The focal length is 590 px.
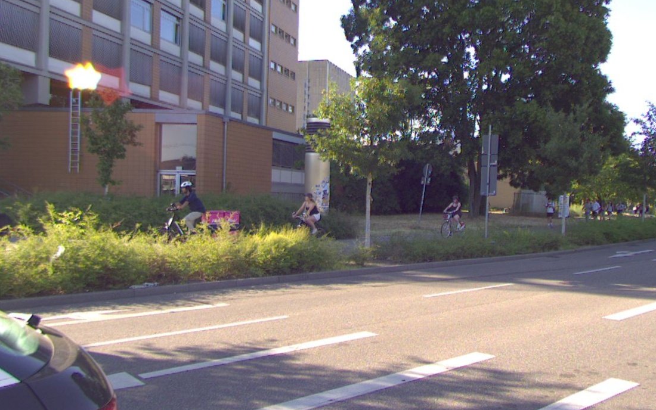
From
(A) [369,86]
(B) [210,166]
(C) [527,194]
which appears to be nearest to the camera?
(A) [369,86]

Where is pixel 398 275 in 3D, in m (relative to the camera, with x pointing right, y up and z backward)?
(1.54, -1.47, -12.90)

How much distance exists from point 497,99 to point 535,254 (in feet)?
49.8

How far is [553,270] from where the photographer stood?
14126 mm

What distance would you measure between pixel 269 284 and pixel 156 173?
18.0 m

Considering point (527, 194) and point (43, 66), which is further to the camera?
point (527, 194)

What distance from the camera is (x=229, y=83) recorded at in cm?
5183

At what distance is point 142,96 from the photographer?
40801 millimetres

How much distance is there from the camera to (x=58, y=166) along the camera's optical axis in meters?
28.5

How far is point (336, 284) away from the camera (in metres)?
11.2

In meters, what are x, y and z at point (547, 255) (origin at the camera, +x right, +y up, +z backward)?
(7.03, -1.55, -18.91)

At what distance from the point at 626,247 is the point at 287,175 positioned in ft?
61.3

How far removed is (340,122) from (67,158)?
1874 centimetres

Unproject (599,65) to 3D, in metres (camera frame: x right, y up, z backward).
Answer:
(15.81, 7.80, -34.26)

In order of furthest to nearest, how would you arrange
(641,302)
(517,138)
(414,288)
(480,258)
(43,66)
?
(43,66) > (517,138) > (480,258) > (414,288) > (641,302)

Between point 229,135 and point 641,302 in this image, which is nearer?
point 641,302

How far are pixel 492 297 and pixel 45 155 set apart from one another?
25.1 m

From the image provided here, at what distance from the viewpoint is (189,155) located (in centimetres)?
3033

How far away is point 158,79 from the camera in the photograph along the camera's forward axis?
4283cm

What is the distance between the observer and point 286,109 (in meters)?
63.5

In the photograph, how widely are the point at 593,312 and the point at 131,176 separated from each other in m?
23.2

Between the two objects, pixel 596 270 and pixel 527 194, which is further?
pixel 527 194

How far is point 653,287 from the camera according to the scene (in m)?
11.3
